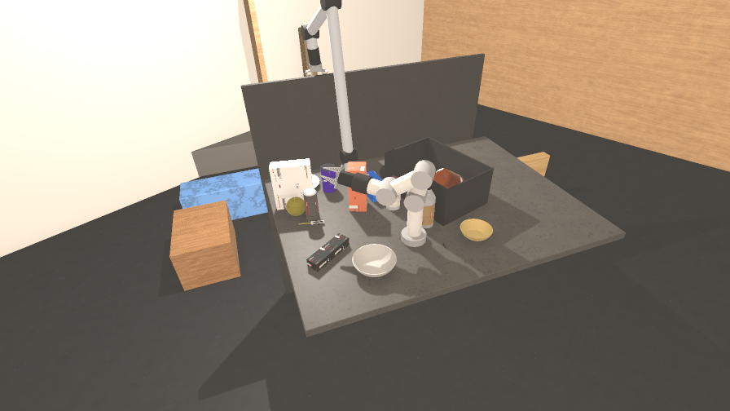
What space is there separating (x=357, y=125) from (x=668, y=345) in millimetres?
2088

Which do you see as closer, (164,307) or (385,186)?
(385,186)

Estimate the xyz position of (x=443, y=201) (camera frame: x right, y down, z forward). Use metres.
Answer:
(0.300, -0.014, 1.456)

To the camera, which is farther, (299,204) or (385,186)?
(299,204)

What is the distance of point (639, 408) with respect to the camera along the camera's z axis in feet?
6.01

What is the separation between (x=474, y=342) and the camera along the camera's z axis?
215.2 cm

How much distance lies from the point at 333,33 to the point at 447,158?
716 millimetres

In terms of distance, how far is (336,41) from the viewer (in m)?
1.52

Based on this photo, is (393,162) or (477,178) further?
(393,162)

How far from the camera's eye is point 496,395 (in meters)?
1.91

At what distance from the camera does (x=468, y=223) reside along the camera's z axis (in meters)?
1.49

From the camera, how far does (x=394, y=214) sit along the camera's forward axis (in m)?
1.58

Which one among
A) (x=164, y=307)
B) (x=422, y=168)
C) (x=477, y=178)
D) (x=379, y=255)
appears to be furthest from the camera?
(x=164, y=307)

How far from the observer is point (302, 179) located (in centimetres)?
156.7

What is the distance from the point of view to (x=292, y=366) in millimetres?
2064

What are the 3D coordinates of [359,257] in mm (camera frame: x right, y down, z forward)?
(-19, 183, 1350)

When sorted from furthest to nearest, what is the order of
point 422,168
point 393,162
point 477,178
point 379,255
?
point 393,162 > point 477,178 > point 379,255 > point 422,168

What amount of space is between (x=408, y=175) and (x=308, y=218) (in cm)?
49.1

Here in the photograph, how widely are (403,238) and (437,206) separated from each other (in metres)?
0.20

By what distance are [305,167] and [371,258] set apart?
461 millimetres

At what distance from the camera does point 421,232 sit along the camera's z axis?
1429 mm

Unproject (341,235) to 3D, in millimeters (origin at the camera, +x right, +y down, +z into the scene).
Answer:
(-87, 111, 1430)

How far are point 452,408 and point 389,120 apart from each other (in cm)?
148.3
